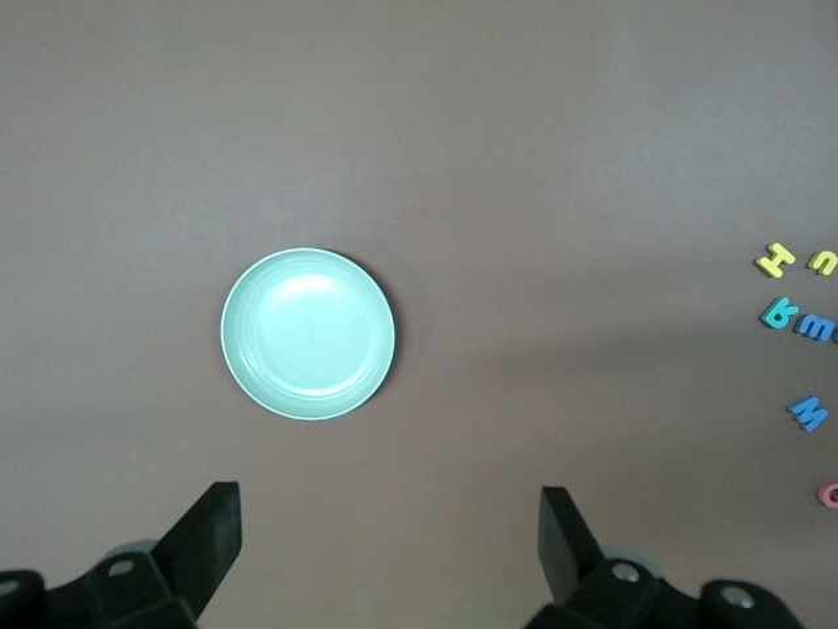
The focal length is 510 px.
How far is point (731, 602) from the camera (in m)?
0.094
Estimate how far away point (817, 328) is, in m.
0.593
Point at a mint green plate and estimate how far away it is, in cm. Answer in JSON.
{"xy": [307, 320], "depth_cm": 59.7}
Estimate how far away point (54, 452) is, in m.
0.628
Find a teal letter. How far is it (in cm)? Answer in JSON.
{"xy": [775, 317], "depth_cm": 59.4}
